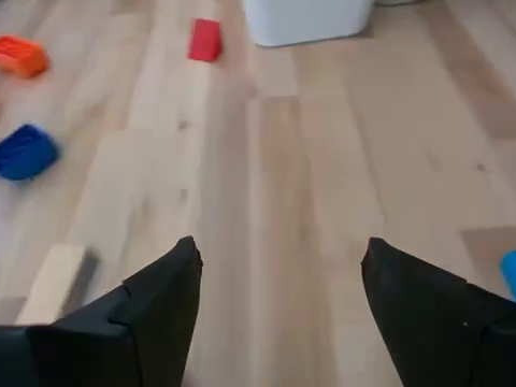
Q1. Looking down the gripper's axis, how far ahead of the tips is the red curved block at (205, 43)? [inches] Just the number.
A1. 11.2

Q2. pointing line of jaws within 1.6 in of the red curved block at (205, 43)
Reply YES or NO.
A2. NO

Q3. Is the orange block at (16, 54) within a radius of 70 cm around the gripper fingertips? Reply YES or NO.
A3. YES

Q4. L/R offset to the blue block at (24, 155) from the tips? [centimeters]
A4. left: 18.2

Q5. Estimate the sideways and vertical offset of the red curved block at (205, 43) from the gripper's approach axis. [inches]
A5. left: 2.1 and up: 3.2

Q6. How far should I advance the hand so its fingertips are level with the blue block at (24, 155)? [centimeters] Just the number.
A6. 16.2

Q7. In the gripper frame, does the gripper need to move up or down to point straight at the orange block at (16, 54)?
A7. up

